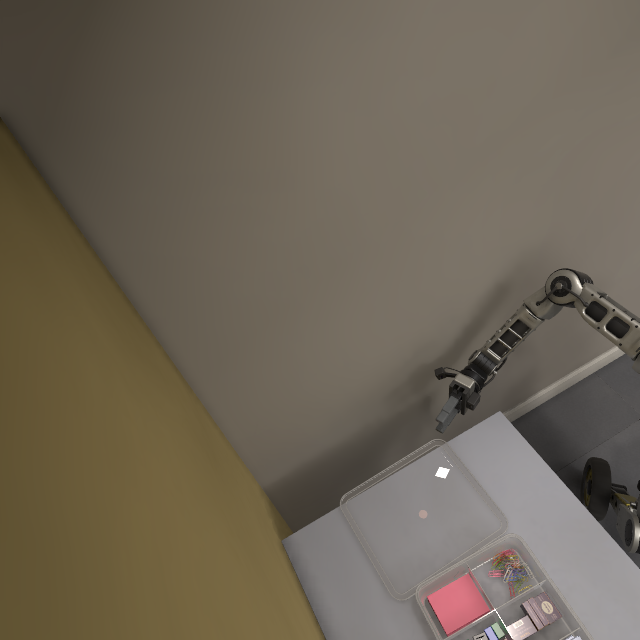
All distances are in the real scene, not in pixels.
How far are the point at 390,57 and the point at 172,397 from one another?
1.951 ft

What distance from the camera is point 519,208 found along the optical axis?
46.12 inches

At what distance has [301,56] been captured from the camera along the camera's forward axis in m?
0.704

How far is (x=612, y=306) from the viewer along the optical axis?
1.107 meters

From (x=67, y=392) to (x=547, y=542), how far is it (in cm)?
111.0

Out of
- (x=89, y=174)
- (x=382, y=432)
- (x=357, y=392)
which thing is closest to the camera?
(x=89, y=174)

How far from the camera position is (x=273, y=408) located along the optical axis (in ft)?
4.084

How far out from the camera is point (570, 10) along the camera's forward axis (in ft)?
2.841

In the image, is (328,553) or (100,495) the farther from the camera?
(328,553)

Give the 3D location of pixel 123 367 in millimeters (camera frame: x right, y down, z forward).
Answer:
(-208, 50, 553)

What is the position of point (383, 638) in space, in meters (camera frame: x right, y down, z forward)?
(0.131, 0.655, 1.071)

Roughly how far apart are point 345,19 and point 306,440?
3.397 ft

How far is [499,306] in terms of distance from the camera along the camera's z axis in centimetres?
143.3

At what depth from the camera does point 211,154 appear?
2.420 feet

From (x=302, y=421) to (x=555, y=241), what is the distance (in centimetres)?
80.0

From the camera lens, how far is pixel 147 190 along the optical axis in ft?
2.391

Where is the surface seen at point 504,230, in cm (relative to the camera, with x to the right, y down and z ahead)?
(42.5, -20.6, 120.1)

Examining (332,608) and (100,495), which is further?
(332,608)

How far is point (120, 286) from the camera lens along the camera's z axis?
2.669 ft

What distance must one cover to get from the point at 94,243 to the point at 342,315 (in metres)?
0.543

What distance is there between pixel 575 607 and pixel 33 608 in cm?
115.4

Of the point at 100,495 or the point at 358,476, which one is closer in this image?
the point at 100,495

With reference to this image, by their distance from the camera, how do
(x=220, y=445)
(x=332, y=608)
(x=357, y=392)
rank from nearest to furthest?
(x=220, y=445) < (x=332, y=608) < (x=357, y=392)
